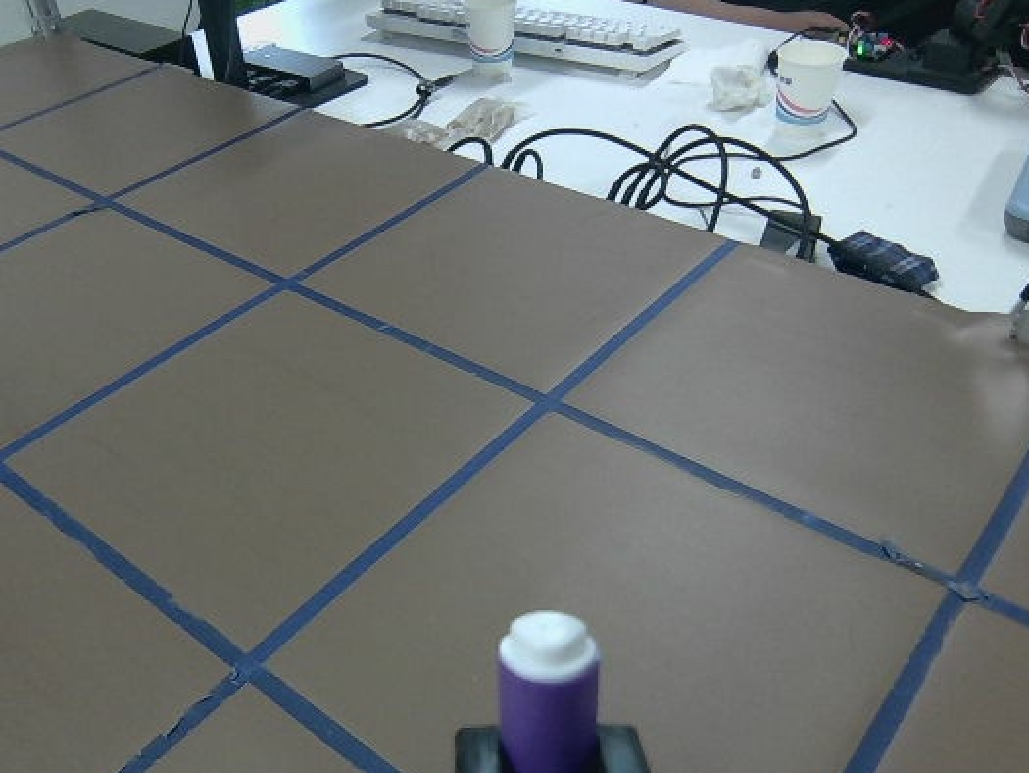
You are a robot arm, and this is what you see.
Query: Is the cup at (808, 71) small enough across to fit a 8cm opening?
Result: yes
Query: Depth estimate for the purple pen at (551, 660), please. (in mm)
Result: Close to 140mm.
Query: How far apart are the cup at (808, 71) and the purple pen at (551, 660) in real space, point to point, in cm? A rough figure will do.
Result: It comes to 97cm.
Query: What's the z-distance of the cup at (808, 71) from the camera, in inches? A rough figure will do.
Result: Maybe 37in.
